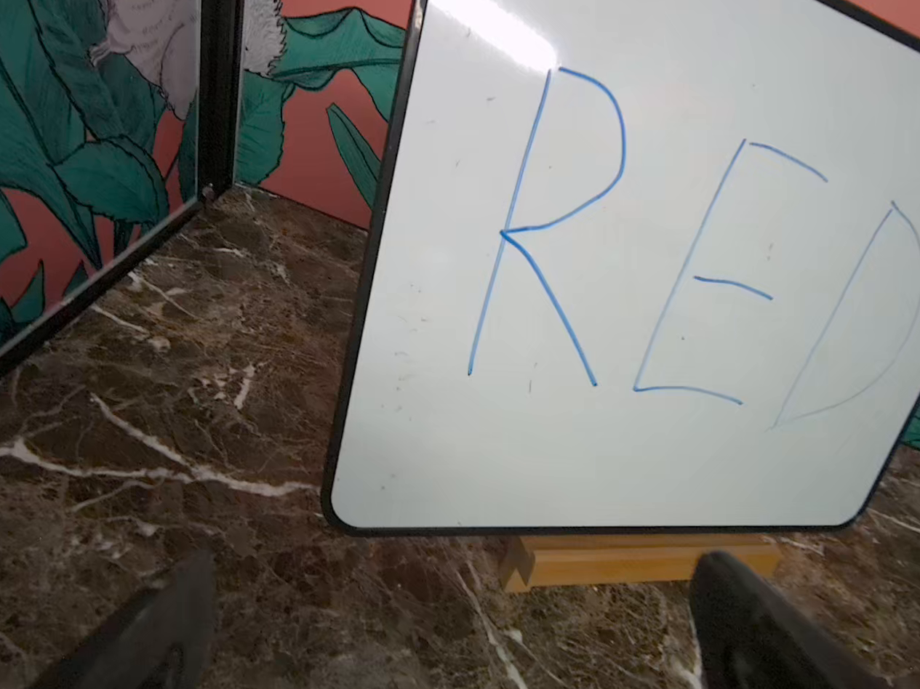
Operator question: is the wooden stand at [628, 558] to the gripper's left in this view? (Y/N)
N

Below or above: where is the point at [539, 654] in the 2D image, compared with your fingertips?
below

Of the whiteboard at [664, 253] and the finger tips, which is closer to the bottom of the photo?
the finger tips

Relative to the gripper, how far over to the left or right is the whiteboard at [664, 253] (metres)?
0.115 m right

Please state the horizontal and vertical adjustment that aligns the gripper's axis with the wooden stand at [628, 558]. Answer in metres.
0.109 m right, 0.171 m down

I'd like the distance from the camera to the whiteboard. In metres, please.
~0.256 m

